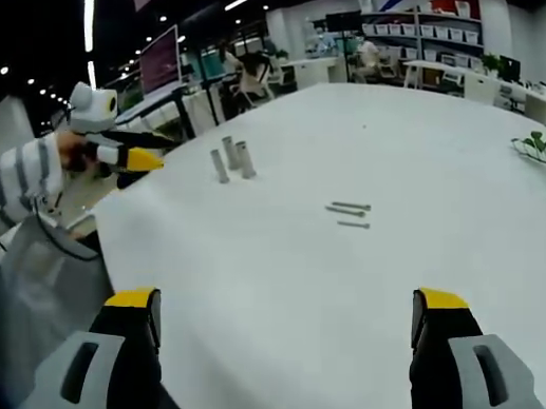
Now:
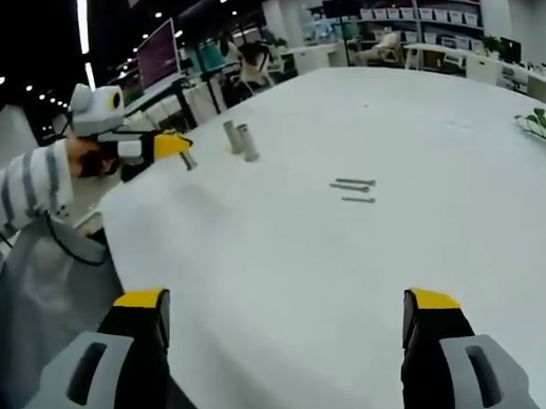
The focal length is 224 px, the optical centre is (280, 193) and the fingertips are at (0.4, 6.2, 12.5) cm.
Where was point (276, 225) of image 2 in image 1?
[271, 246]
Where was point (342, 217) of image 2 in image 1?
[337, 241]
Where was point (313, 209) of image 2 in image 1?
[308, 231]
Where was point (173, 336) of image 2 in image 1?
[164, 337]
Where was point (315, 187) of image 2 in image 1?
[310, 208]
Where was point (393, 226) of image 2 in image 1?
[387, 251]
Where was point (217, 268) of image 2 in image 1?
[211, 282]
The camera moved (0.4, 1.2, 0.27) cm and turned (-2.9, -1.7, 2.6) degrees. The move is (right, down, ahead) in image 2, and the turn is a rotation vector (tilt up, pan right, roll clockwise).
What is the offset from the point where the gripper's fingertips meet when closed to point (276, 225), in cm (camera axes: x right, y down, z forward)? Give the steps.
Same point in image 1: (271, 246)
Lens distortion: small
Without the rotation = (271, 246) rotated by (2.9, 1.7, -2.6) degrees = (280, 234)
Shift in y = 234 - 225 = 9 px, too small to triangulate
Depth by eye ~ 25.6 cm
Right of the camera = (x - centre x) * depth / focal length = (276 - 280) * 25.6 / 224 = -0.5 cm
Down from the camera = (y - centre y) * depth / focal length = (225 - 193) * 25.6 / 224 = 3.7 cm
From the fingertips = (right, down, depth) - fingertips = (-0.5, 3.7, 25.6) - (0.4, 6.2, 12.5) = (-0.9, -2.5, 13.1) cm
Between the fingers? no
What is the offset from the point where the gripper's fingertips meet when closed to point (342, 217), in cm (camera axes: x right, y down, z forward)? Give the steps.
Same point in image 1: (337, 241)
Lens distortion: too large to triangulate
Depth by eye ~ 24.0 cm
Right of the camera ~ 6.9 cm
Down from the camera ~ 2.6 cm
From the fingertips = (right, down, depth) - fingertips = (6.9, 2.6, 24.0) - (0.4, 6.2, 12.5) = (6.5, -3.6, 11.5) cm
Between the fingers? no
